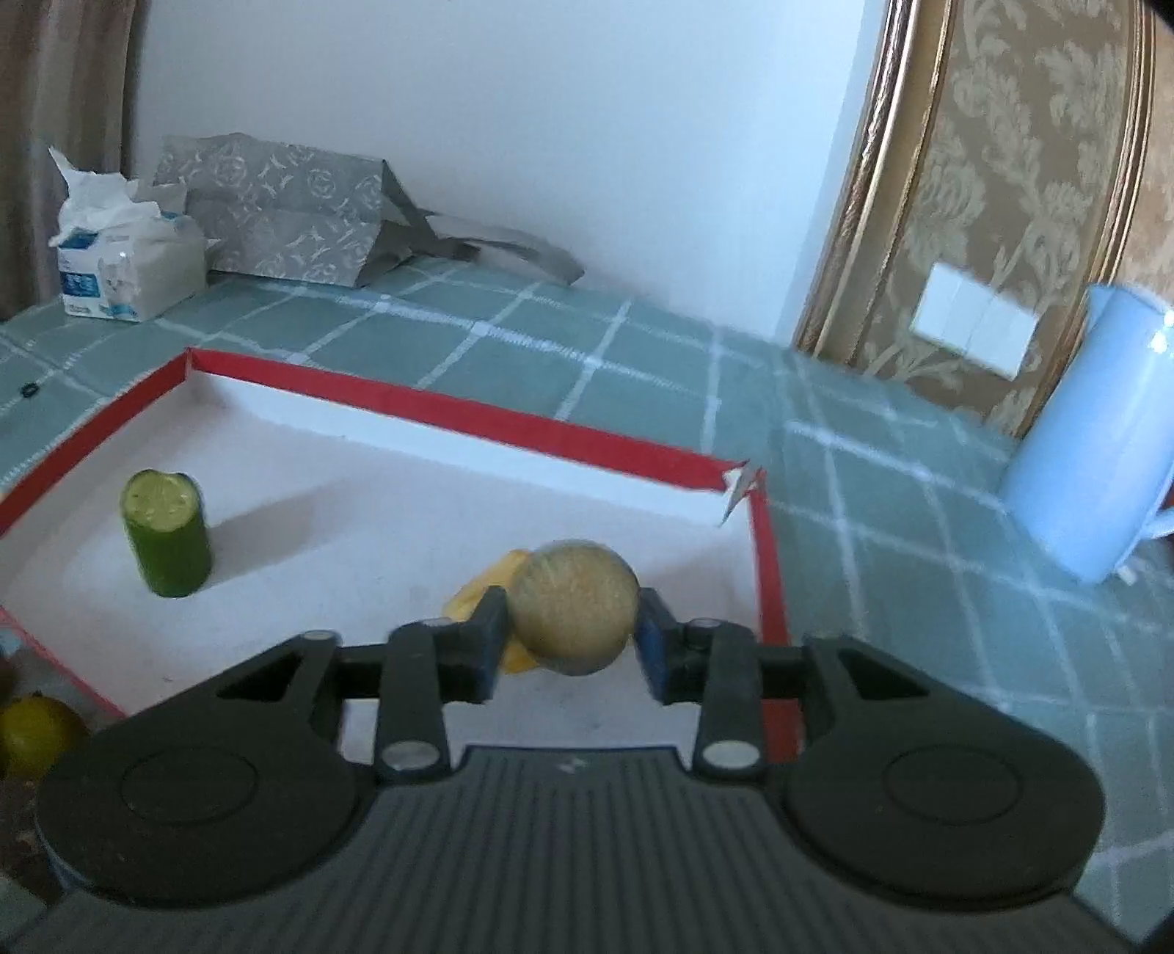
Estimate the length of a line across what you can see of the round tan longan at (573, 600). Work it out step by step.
Real span ≈ 3.3 cm
Opposite edges: (567, 674), (578, 540)
Span in pixels = √((578 - 567)² + (674 - 540)²) = 134 px
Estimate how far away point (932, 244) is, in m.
0.48
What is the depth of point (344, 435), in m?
0.27
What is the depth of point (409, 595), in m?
0.20
